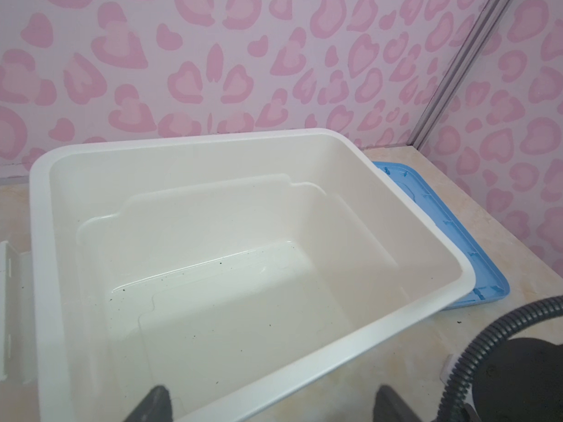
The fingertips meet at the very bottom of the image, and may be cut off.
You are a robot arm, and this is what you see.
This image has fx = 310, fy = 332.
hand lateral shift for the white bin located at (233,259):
Left by 46 mm.
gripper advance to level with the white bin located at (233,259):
310 mm.
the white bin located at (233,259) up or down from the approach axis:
Down.
